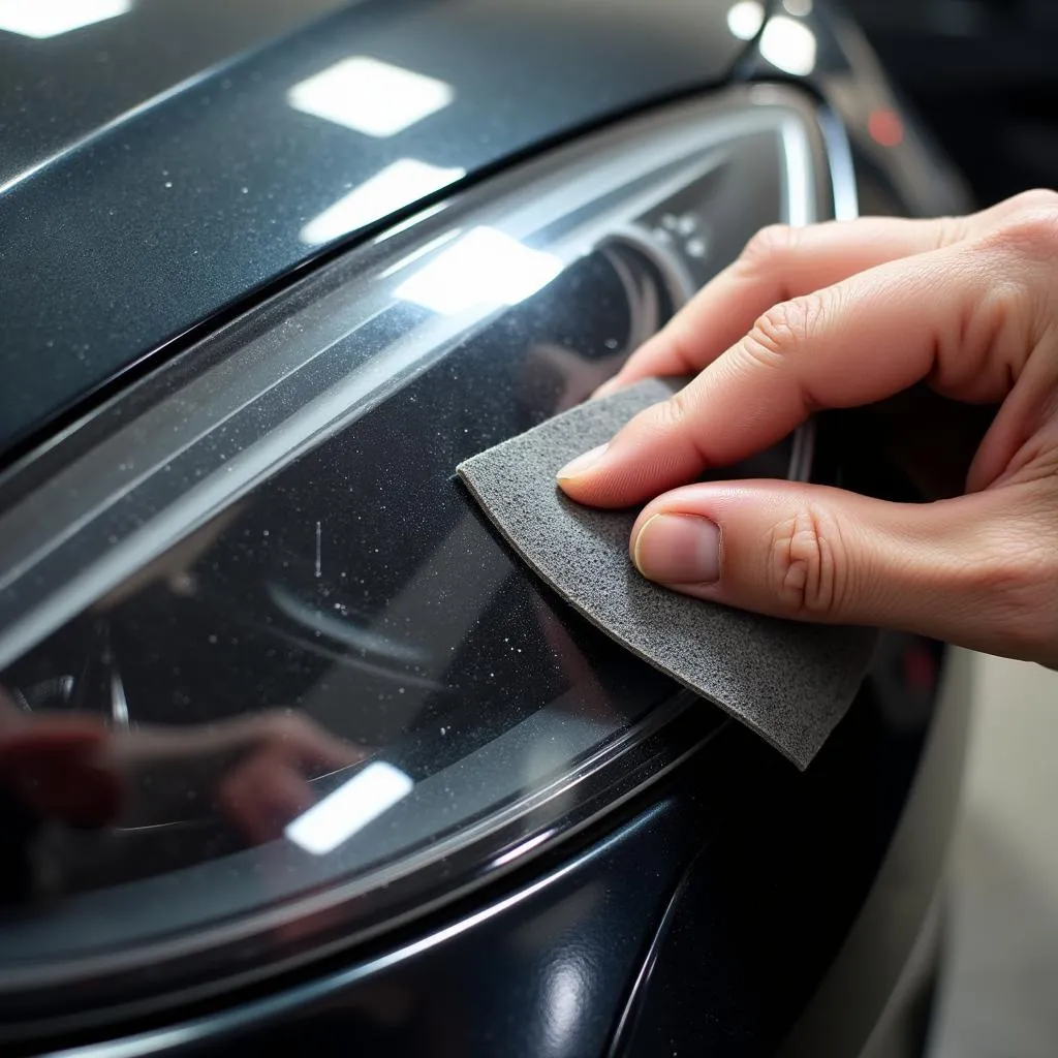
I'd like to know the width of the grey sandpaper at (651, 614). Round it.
approx. 5 centimeters

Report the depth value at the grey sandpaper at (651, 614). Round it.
approx. 30 centimeters

